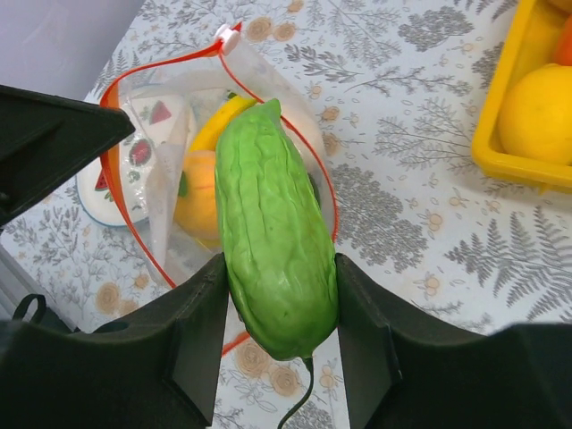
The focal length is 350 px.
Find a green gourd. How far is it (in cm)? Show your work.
Position in the image: (268, 214)
Opposite edges: (220, 242), (325, 222)
Apparent span = √((325 - 220)² + (242 - 222)²) = 107 px
True span ≈ 4.1 cm
Depth = focal length × true span / apparent span = 350 × 4.1 / 107 = 13.4 cm
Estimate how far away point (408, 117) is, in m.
0.365
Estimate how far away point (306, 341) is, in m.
0.121
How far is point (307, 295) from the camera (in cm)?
11.8
